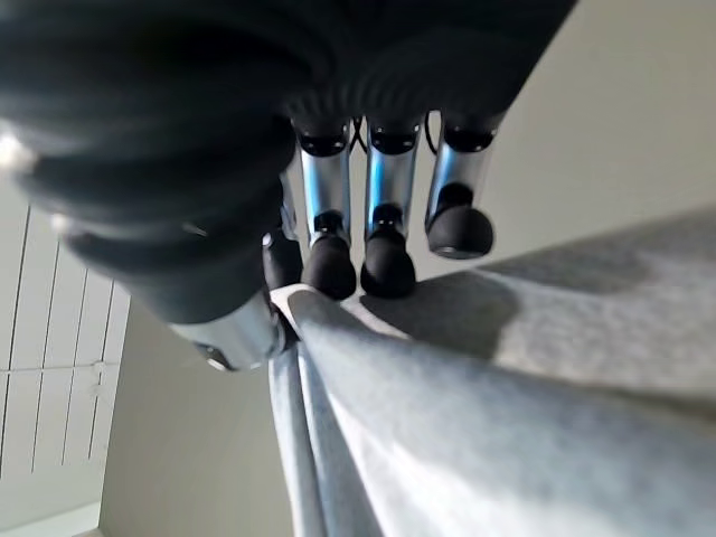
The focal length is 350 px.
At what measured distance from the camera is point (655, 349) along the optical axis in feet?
0.284

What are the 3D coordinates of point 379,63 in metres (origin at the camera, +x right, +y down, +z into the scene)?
(0.007, -0.039, 0.063)

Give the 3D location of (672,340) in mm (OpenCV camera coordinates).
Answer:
(82, 14, 87)

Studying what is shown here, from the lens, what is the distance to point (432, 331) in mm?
115

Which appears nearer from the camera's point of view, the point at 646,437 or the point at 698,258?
the point at 646,437

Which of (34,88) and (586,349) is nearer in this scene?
(34,88)

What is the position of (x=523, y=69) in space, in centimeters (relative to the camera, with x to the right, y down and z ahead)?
(3.8, -4.5, 7.4)

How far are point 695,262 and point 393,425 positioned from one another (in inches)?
4.09

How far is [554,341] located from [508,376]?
0.037m

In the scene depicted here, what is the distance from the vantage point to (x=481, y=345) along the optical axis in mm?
107

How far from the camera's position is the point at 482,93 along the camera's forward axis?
0.079 meters

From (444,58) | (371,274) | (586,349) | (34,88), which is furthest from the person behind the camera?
(371,274)

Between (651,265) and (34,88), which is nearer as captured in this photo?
(34,88)

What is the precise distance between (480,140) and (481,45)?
5.2cm

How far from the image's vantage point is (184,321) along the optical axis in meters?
0.081

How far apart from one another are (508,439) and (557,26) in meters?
0.077

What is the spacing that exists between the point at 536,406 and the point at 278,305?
7.3 cm

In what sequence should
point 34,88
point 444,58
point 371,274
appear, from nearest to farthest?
1. point 34,88
2. point 444,58
3. point 371,274

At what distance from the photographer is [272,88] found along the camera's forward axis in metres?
0.054

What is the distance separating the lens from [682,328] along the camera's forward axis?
89mm

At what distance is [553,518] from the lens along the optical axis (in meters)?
0.057

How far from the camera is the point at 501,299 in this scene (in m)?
0.118
